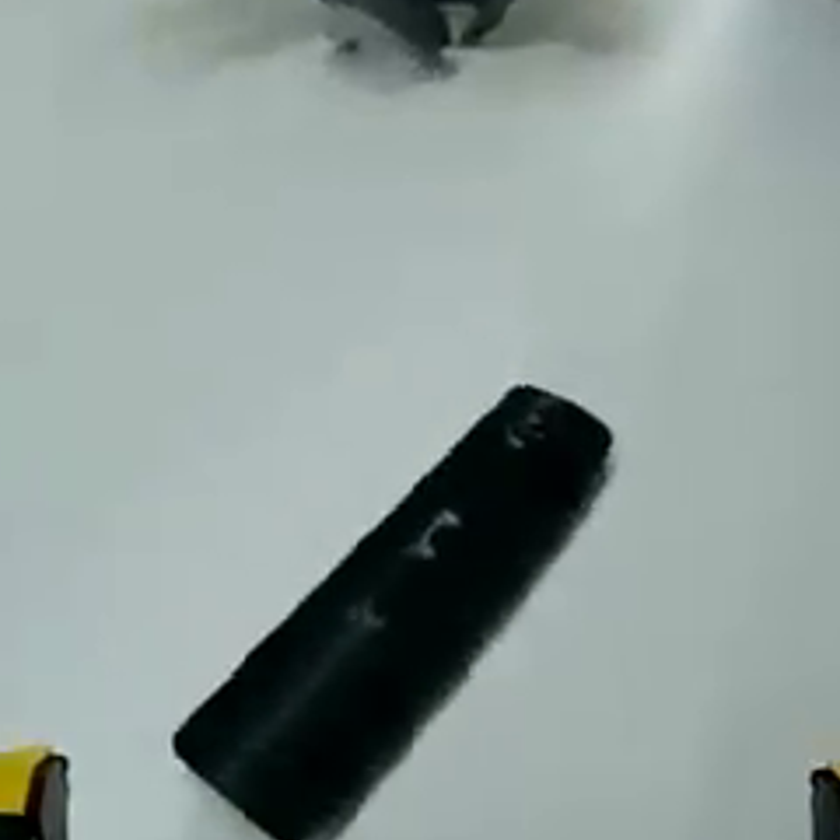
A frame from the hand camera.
Edge to edge, the black remote control spans 4 cm.
From the lens, the black remote control is about 16 cm away.
